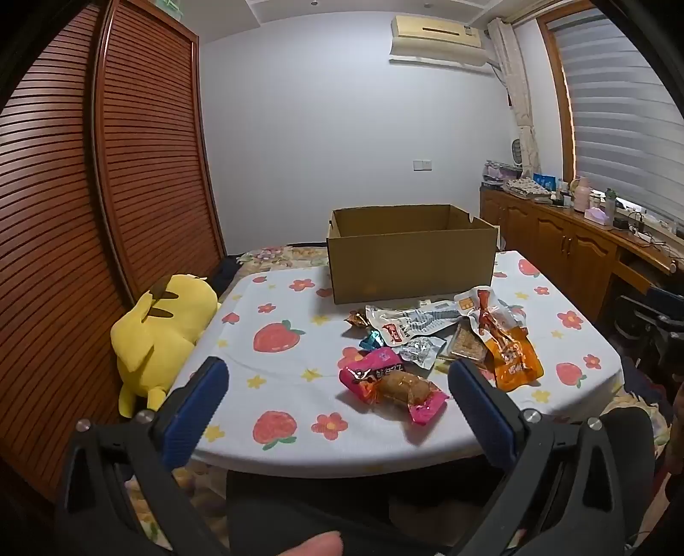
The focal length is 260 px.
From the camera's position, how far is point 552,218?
3.973 feet

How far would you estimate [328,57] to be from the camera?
1.565 meters

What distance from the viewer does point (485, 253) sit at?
0.415m

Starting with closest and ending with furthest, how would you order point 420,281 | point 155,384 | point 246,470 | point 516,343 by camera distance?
point 246,470
point 516,343
point 420,281
point 155,384

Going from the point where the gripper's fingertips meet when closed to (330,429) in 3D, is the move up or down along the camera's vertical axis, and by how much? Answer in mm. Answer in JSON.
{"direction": "down", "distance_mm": 114}

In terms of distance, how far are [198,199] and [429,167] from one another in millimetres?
1852

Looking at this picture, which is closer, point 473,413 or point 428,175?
point 473,413

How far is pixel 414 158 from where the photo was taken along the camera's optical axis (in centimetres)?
199.2

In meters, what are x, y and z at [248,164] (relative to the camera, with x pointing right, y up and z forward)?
(-0.769, 1.015, 1.972)

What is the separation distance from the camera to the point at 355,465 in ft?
0.666

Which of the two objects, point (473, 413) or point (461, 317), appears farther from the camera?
point (461, 317)

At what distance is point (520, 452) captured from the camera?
4.8 cm

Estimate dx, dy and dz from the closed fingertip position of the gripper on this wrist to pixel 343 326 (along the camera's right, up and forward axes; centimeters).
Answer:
(0.8, -3.1, 27.3)

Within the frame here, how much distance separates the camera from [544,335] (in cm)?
30.7

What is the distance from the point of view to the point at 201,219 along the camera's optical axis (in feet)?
3.591

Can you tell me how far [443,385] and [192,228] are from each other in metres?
1.117

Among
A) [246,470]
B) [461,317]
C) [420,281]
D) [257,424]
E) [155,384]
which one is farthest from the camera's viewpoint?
[155,384]

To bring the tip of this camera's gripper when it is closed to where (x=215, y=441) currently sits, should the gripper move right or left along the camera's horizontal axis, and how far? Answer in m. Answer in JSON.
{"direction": "left", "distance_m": 0.132}

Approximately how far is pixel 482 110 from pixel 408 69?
77.3 cm

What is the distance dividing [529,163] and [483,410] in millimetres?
2337

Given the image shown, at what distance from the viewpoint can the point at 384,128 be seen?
1.876 meters

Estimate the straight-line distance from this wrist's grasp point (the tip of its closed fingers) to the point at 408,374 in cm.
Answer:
15.8

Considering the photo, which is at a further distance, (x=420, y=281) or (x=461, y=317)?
(x=420, y=281)

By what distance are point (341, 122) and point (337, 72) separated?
478 millimetres

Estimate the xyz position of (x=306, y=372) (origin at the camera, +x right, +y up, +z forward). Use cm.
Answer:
(-4.1, -11.3, 32.0)

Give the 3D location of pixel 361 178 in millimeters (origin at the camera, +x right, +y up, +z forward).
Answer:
(195, 878, 2077)

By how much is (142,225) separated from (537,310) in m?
1.066
